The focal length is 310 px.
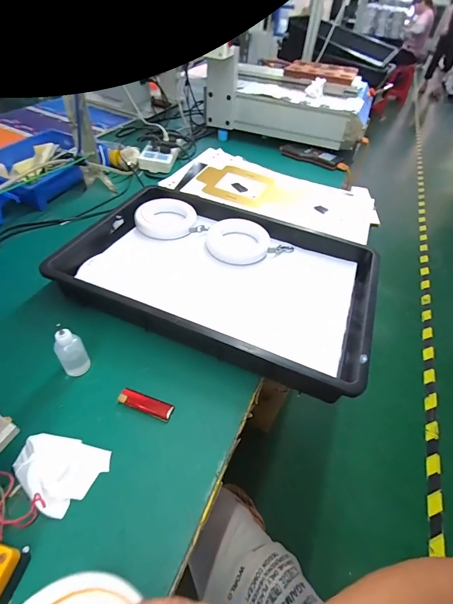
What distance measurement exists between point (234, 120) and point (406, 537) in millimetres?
1506

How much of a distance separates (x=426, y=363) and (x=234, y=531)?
144.8 cm

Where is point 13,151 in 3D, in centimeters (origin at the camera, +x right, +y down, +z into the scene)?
(-58.2, -41.1, 84.4)

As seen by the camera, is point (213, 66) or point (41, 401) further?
point (213, 66)

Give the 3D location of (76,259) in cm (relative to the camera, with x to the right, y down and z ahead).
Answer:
(-27.9, -8.0, 57.5)

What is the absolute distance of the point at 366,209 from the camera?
0.873m

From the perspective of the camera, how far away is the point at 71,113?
2.213 ft

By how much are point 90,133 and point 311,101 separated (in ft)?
2.418

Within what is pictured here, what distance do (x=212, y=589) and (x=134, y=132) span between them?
1.204 m

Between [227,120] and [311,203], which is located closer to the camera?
[311,203]

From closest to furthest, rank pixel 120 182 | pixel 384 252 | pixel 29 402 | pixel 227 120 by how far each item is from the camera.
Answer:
pixel 29 402 < pixel 120 182 < pixel 227 120 < pixel 384 252

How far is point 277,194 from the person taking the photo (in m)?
0.910

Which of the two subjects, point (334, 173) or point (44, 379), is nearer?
point (44, 379)

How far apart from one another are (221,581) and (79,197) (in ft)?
2.814

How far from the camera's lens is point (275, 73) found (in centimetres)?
108.9

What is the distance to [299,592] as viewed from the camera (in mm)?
469

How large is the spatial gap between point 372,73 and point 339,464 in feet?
5.458

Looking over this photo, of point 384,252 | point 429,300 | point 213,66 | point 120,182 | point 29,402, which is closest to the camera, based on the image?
point 29,402

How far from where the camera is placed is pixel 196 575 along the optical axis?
561 millimetres

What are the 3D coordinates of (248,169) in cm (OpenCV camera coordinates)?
(7.0, -42.5, 99.0)

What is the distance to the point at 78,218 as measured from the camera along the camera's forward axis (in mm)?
757

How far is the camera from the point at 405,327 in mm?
1659

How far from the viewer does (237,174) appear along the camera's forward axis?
966 mm
